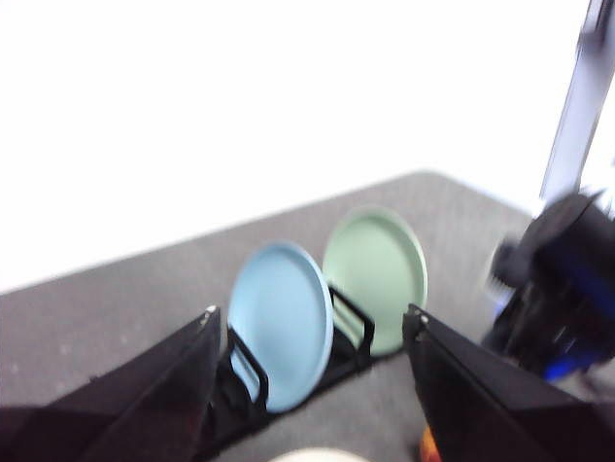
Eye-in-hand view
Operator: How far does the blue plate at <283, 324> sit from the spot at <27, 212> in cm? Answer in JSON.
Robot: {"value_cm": 48.4}
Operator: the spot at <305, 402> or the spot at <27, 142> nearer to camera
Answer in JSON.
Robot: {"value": "spot at <305, 402>"}
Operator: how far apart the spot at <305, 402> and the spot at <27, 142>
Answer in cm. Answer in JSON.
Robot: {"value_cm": 57.6}
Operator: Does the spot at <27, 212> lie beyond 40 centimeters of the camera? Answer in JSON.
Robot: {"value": true}
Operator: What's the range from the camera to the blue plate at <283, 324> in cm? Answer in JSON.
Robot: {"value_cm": 57.9}
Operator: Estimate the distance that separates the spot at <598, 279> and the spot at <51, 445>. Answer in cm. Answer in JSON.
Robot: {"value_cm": 38.6}
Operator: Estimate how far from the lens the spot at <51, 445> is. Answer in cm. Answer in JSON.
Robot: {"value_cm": 6.2}
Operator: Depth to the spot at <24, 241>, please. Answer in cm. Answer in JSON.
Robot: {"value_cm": 75.8}
